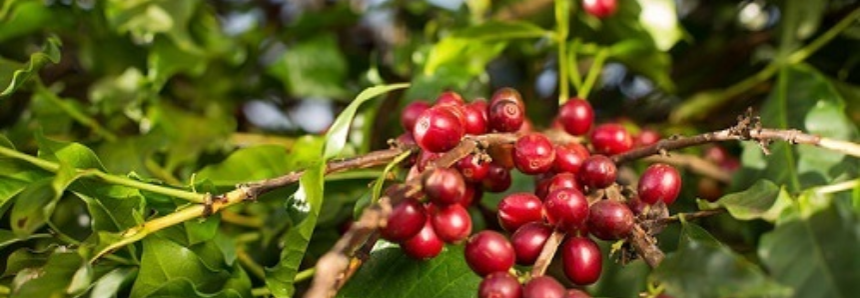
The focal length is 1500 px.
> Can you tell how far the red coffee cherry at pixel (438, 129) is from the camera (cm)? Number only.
41
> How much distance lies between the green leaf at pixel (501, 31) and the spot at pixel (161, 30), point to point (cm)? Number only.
14
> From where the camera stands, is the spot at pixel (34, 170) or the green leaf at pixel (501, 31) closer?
spot at pixel (34, 170)
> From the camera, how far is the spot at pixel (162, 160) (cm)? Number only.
55
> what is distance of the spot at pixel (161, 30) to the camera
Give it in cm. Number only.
60
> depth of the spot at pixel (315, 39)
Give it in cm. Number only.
64
